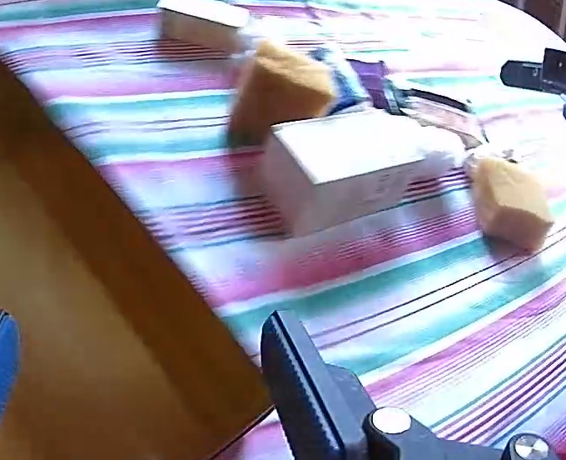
nearer item, the surface at <523, 214> vs the surface at <22, 382> - The surface at <22, 382>.
sensor-to-surface at <338, 332> distance - 29.7 cm.
distance the surface at <67, 57> to the surface at <343, 246> - 25.9 cm.
range to the surface at <178, 377> - 24.6 cm.
